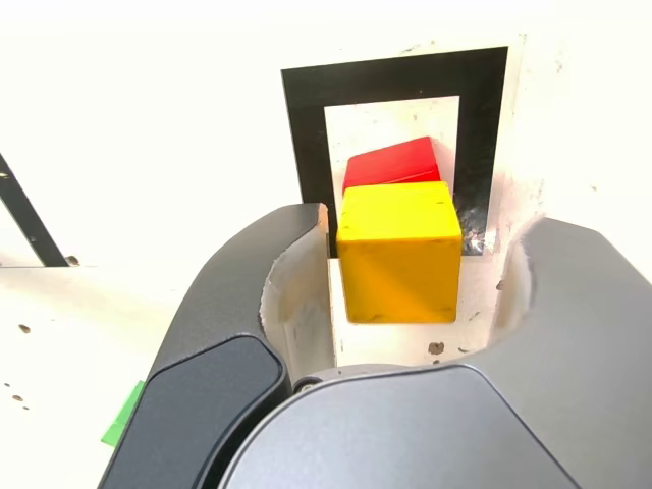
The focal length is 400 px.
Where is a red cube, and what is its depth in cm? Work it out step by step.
Location: (391, 164)
Opposite edges: (346, 167), (436, 158)
Size in pixels = sqrt((436 - 346)^2 + (167 - 158)^2) = 90 px
Real size: about 4.2 cm
Distance from the camera = focal length * real size / size in pixels = 400 * 4.2 / 90 = 18.7 cm
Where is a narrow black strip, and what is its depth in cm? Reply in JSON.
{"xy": [25, 219], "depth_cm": 25.2}
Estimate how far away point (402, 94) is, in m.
0.179
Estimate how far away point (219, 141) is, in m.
0.204
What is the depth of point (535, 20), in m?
0.157
